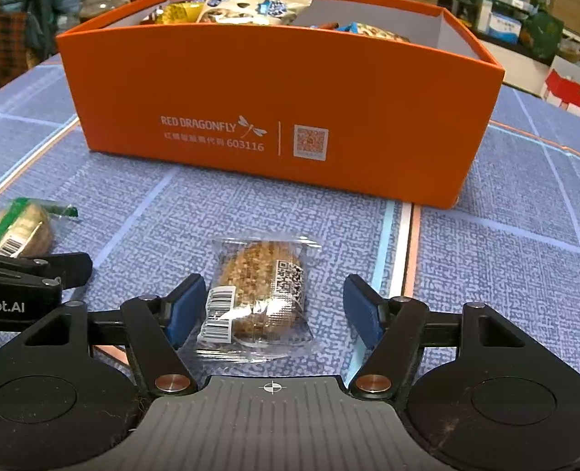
Prompt: I need to know if pixel [106, 124] is closer than 50 cm to the camera.
1. No
2. Yes
Response: 2.

Prompt: What is the Euclidean distance between pixel [178, 369] and the orange box at [270, 101]?
1. 8.3 cm
2. 15.3 cm
Response: 2.

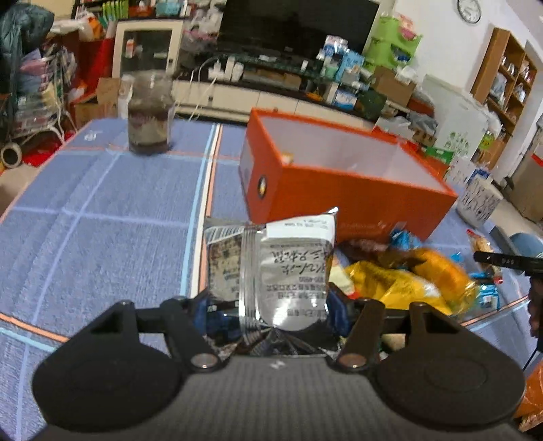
Prompt: I need to know if pixel [356, 147] is closer than 30 cm to the camera.
1. Yes
2. No
Response: 2.

Prompt: What is the Euclidean distance between the open orange box at [339, 183] and pixel [160, 293]?
1. 19.6 cm
2. 11.5 cm
3. 6.8 cm
Response: 1.

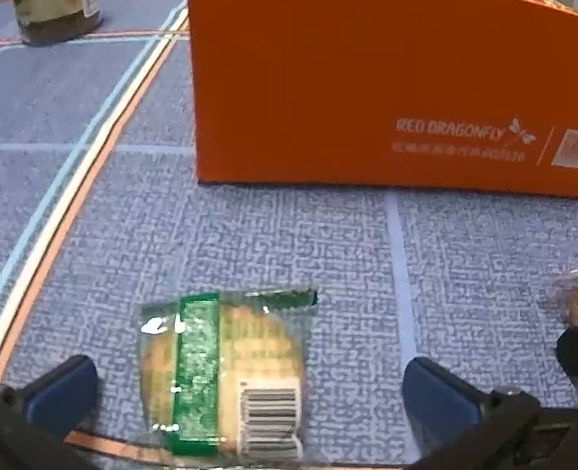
Prompt: I need to know if the green-wrapped cookie at [224, 374] is closer than 10 cm to the camera.
1. Yes
2. No
Response: 2.

Prompt: What is the Euclidean distance between pixel [234, 255] and the green-wrapped cookie at [224, 374]?
1. 1.7 cm
2. 0.8 cm
3. 3.3 cm
4. 6.7 cm
Response: 4.

